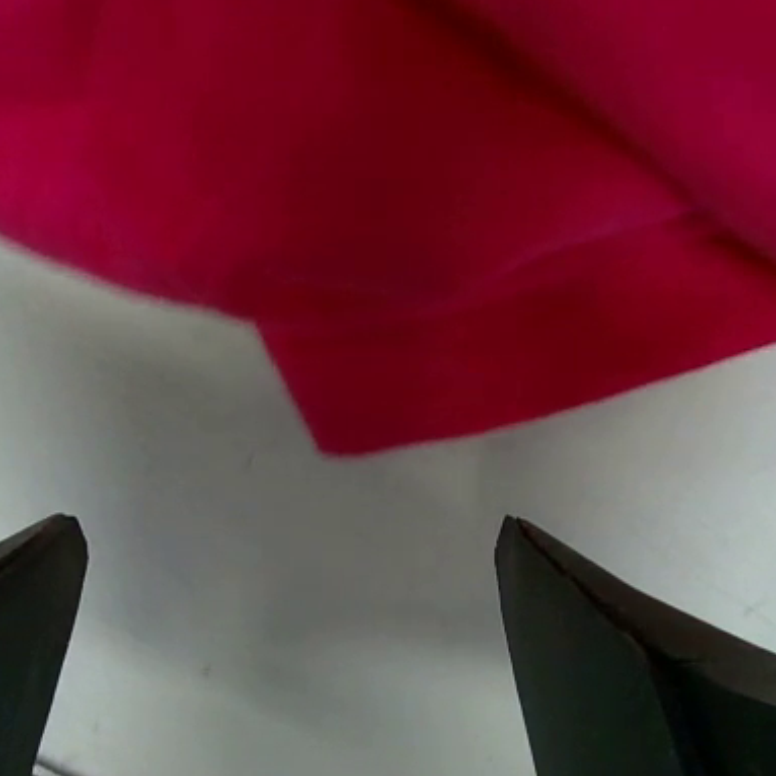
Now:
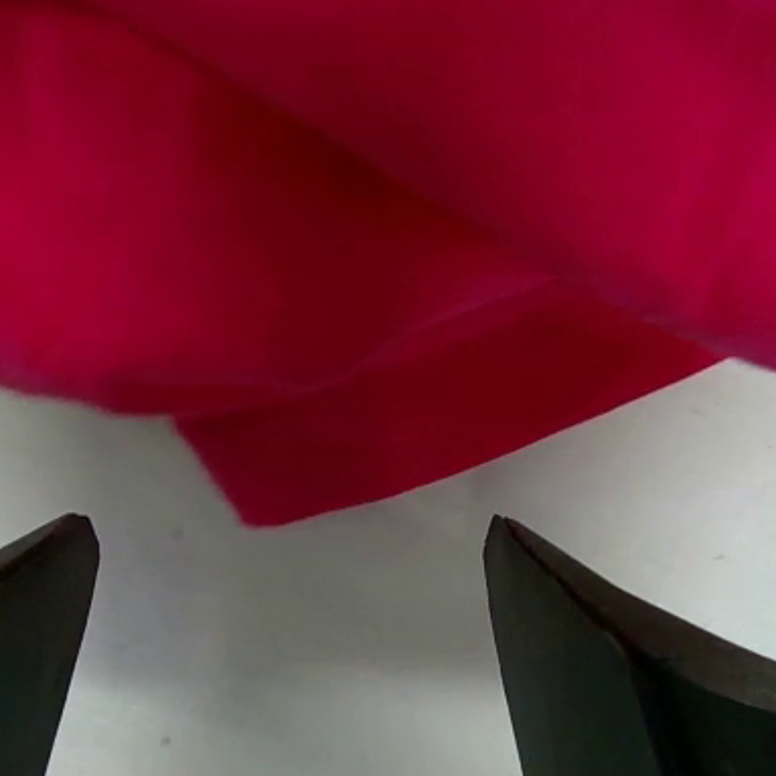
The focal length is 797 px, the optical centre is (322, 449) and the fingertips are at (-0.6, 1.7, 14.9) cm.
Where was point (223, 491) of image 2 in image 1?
[303, 415]
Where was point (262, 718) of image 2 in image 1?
[286, 682]
